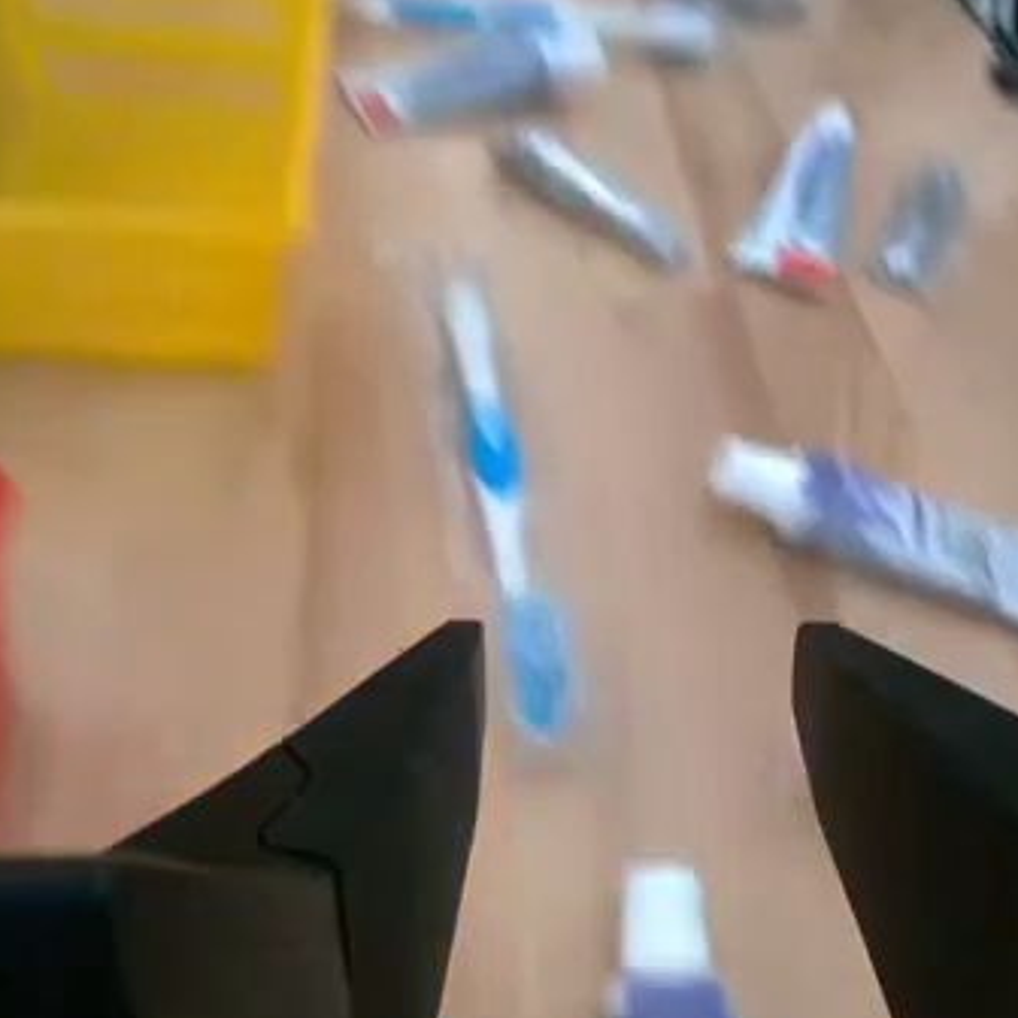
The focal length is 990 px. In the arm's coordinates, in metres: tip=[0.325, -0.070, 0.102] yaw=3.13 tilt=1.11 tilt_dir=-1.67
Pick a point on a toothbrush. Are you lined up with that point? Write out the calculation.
Toothbrush: pixel (495, 495)
Going straight down, the gripper lands at: (515, 989)
Gap right in the image ~ -0.011 m
Gap up in the image ~ 0.119 m
Image right, in the arm's axes = (cos(yaw), sin(yaw)) = (cos(3.13), sin(3.13)) = (-1.000, 0.012)
Image up, in the arm's axes = (-sin(yaw), cos(yaw)) = (-0.012, -1.000)
Move = gap right * image right + gap up * image up = -0.011 * (-1.000, 0.012) + 0.119 * (-0.012, -1.000) = (0.010, -0.119) m
Goal = tip + move = (0.325, -0.070) + (0.010, -0.119) = (0.335, -0.189) m
Length of the move = sqrt(0.010**2 + (-0.119)**2) = 0.119 m
Lined up (within 0.02 m)? 0.119 >= 0.02, so no
